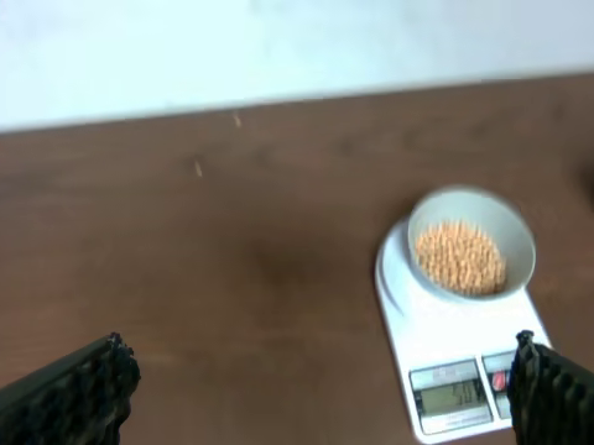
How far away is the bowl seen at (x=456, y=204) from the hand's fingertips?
Approximately 0.352 meters.
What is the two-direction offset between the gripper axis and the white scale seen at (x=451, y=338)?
0.121 meters right, 0.199 meters down.
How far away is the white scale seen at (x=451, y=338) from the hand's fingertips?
Approximately 0.326 meters.
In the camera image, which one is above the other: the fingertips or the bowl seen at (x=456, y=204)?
The bowl seen at (x=456, y=204).
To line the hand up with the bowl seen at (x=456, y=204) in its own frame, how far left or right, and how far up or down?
0.134 meters right, 0.094 meters down.
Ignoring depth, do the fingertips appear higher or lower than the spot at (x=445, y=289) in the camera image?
Lower.
